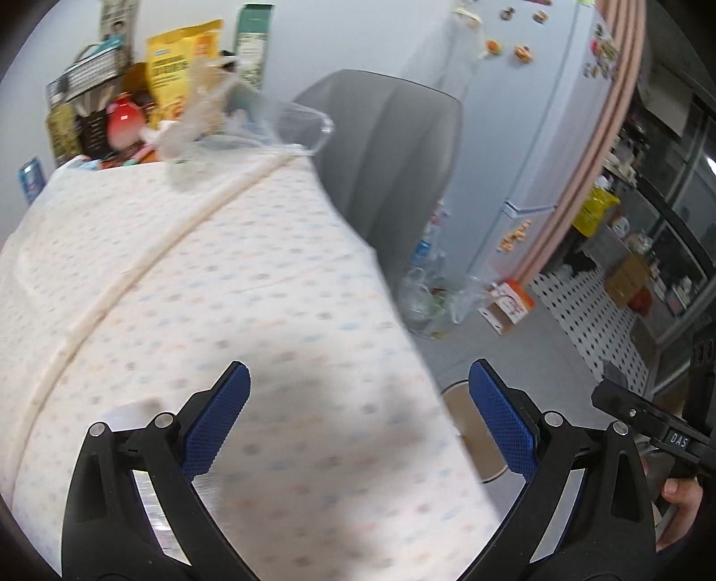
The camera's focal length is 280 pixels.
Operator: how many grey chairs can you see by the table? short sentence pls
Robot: There is one grey chair by the table.
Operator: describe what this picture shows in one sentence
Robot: A gripper with blue pads is held over a table with a patterned white cover and some clutter at the far end, with a grey chair, a fridge and another room beyond.
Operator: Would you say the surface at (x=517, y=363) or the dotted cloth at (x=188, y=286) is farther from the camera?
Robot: surface at (x=517, y=363)
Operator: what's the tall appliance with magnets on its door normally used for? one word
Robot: Refrigeration
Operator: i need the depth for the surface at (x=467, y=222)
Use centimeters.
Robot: 103.6
